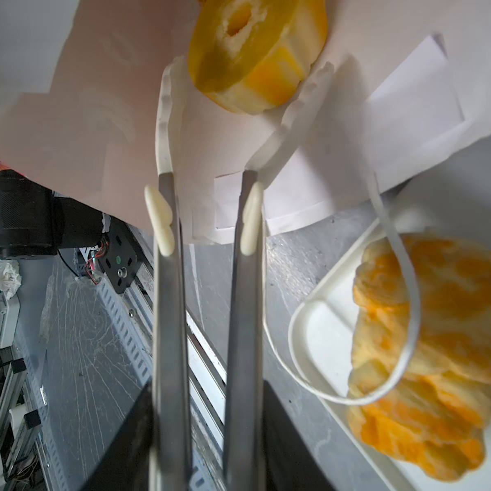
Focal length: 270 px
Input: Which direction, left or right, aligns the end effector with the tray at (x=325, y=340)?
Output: Right
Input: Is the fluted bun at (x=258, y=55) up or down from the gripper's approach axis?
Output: Up
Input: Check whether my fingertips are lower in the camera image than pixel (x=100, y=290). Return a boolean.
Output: True
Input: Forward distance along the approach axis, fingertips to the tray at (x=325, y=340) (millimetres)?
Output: Approx. 83 millimetres
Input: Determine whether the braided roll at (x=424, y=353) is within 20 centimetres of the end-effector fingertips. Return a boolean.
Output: True
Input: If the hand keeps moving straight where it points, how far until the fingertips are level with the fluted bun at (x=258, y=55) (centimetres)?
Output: Approx. 10.4 centimetres
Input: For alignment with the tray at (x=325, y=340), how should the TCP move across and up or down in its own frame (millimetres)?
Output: Right: 88 millimetres, then down: 63 millimetres
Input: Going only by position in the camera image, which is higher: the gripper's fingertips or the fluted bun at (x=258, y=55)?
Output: The fluted bun at (x=258, y=55)
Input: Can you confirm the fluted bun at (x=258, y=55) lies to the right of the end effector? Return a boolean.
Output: True
